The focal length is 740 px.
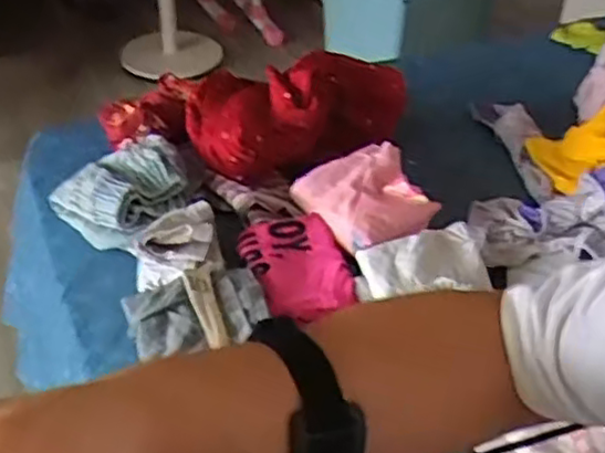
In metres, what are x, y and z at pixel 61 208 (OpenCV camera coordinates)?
(-0.289, -0.022, 0.885)

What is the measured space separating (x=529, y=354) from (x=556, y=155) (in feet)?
2.382

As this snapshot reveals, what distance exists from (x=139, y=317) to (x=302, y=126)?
305 millimetres

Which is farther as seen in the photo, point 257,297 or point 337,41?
point 337,41

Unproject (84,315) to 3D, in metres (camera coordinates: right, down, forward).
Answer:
(-0.235, 0.096, 0.794)

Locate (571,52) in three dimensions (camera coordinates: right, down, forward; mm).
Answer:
(484, -313, 1318)

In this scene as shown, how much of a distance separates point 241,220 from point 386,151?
0.651 feet

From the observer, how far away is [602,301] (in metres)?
0.326

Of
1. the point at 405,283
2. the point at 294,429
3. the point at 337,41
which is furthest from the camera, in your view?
the point at 337,41

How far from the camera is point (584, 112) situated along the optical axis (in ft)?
3.791

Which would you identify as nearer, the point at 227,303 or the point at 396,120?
the point at 227,303

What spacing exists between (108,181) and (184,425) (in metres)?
0.609

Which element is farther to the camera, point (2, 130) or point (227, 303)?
point (2, 130)

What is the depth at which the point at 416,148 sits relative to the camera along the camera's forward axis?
104.9cm

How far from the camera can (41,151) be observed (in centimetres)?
105.0

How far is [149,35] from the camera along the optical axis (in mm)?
2501

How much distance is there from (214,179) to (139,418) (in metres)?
0.646

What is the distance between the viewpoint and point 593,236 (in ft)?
2.585

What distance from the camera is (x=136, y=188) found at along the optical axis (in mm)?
836

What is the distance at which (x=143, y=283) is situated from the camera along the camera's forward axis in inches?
31.77

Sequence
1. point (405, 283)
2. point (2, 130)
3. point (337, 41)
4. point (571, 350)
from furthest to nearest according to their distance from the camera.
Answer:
point (337, 41) > point (2, 130) > point (405, 283) > point (571, 350)

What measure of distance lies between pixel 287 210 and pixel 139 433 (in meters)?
0.632

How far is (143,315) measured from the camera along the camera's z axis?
735mm
